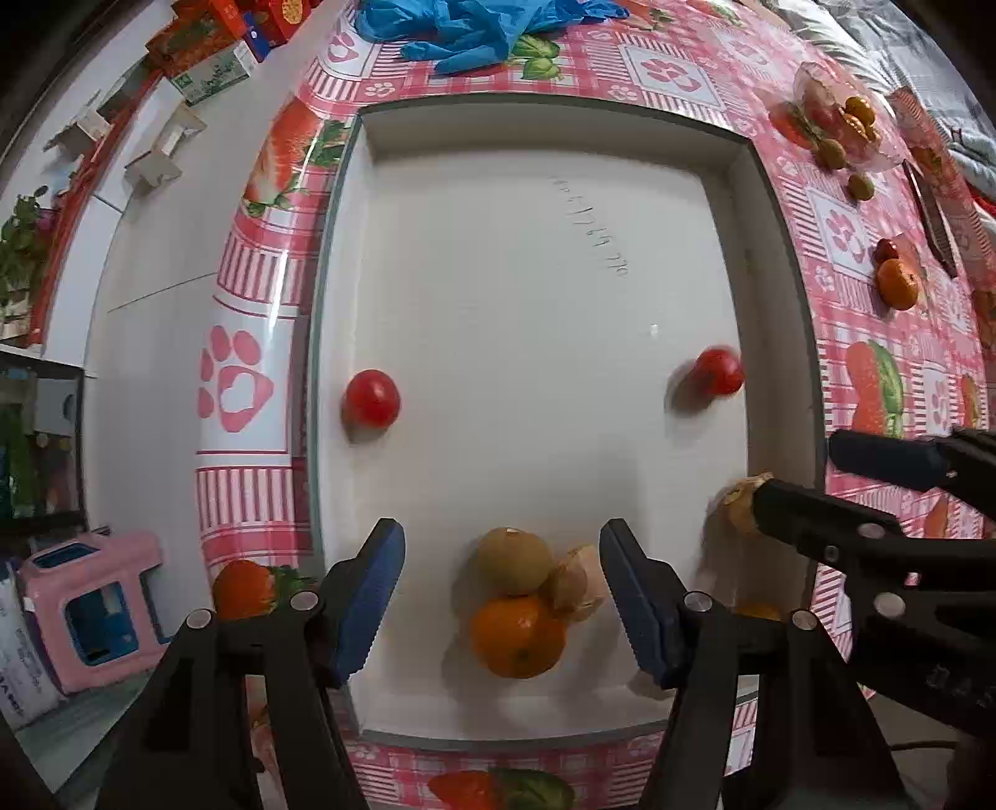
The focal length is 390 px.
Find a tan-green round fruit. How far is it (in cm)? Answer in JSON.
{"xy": [516, 561], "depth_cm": 13.4}
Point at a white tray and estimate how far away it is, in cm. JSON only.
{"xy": [534, 341], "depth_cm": 16.0}
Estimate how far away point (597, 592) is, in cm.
13.1
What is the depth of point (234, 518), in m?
0.135
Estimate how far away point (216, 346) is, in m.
0.125
